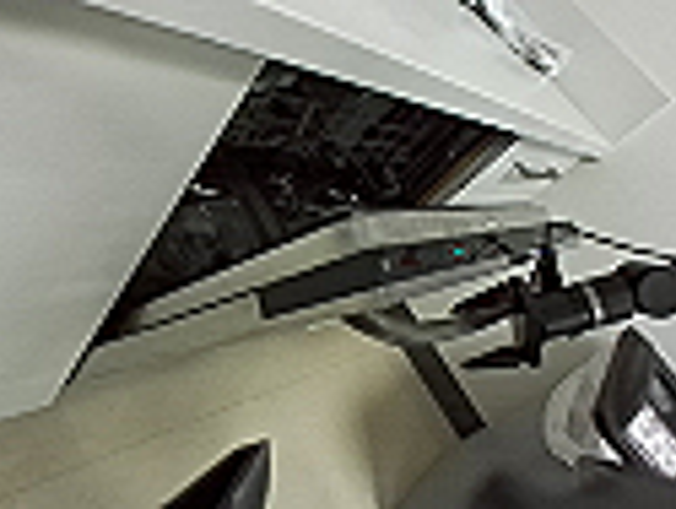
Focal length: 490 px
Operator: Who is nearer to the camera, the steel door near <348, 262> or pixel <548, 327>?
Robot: Pretty sure it's the steel door near <348, 262>.
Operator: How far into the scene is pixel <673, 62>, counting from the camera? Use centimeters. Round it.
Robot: Roughly 113 cm from the viewpoint.
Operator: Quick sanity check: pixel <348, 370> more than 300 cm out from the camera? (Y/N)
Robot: N
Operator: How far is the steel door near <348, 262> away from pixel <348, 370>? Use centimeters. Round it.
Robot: They're about 113 cm apart.
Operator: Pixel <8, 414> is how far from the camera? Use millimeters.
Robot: It's about 770 mm away.
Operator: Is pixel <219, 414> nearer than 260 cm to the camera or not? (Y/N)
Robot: Y
